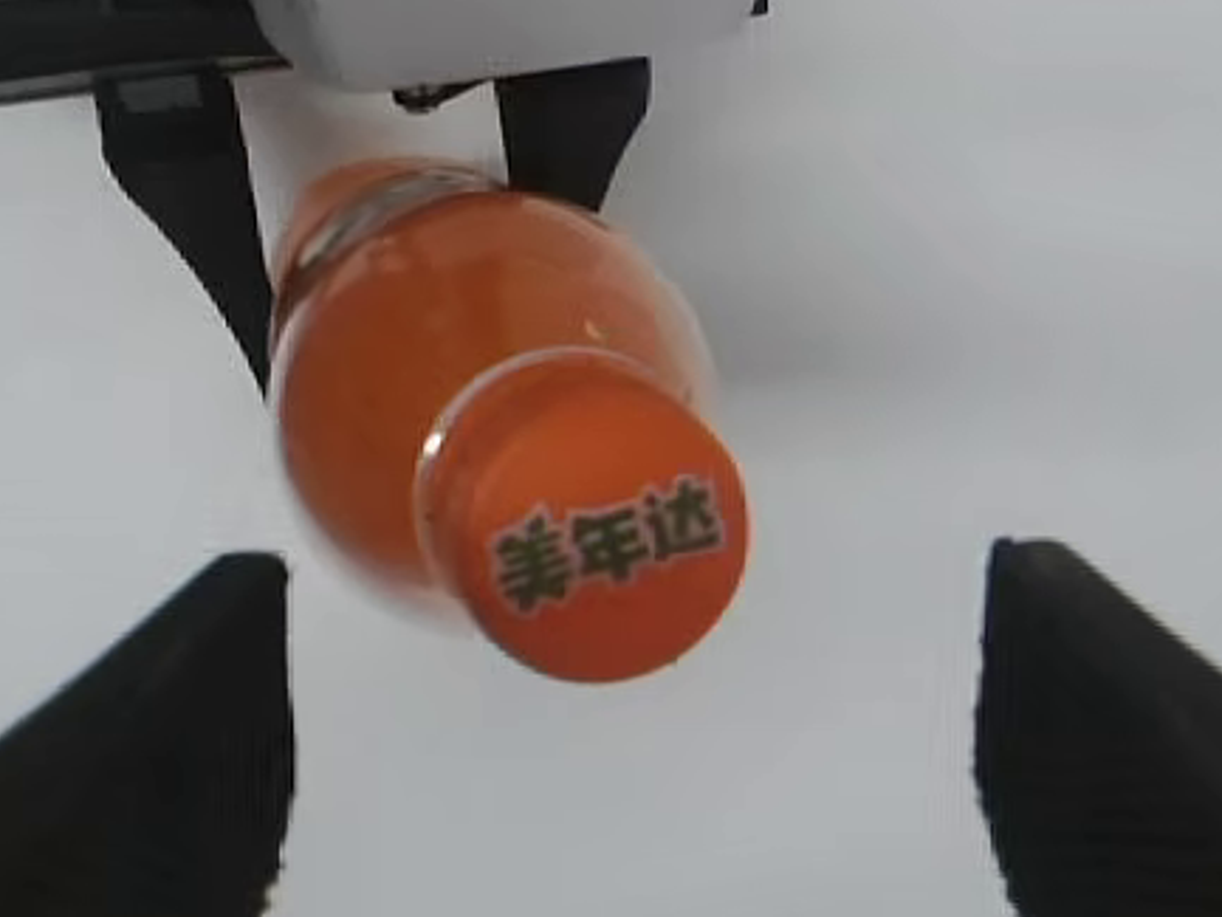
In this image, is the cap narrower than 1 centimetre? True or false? False.
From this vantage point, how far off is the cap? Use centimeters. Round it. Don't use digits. Thirteen centimetres.
